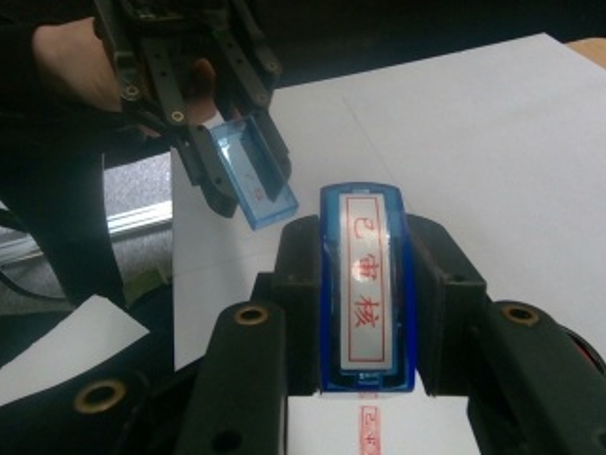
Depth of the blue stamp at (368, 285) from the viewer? 8.5cm
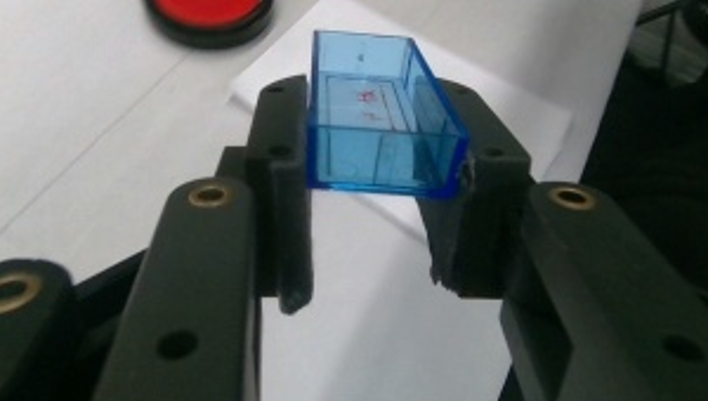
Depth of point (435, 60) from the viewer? 27.7cm
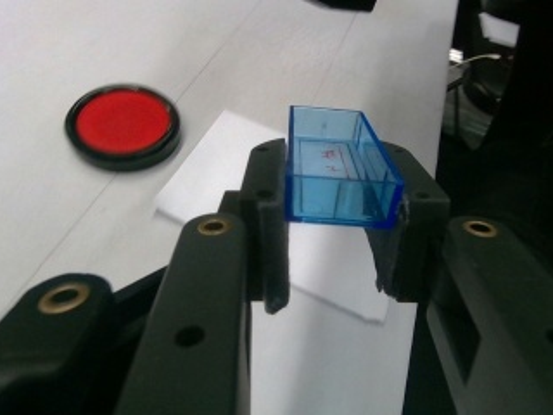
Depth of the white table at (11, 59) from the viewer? 28.1cm
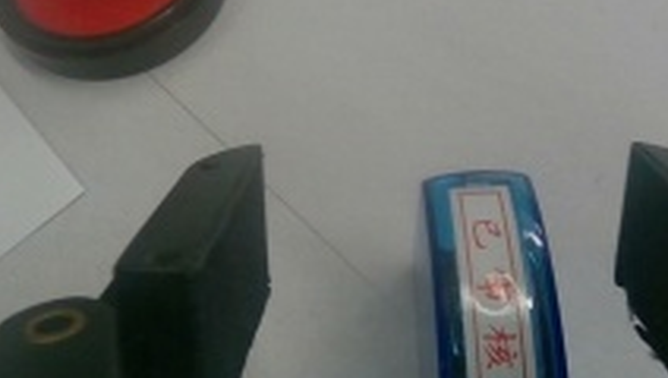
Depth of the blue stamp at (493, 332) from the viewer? 10.3cm
